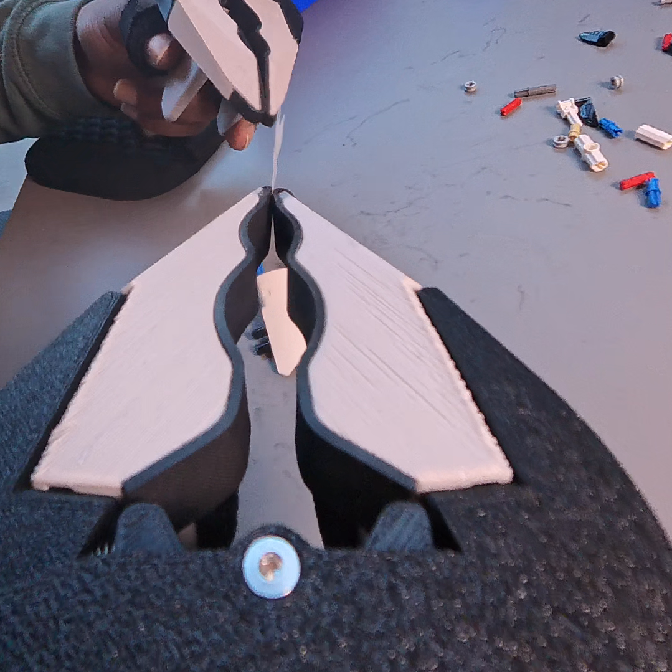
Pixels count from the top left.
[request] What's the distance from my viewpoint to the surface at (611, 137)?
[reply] 279 millimeters
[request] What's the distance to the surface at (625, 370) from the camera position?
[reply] 210 millimeters
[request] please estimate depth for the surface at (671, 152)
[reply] 264 millimeters
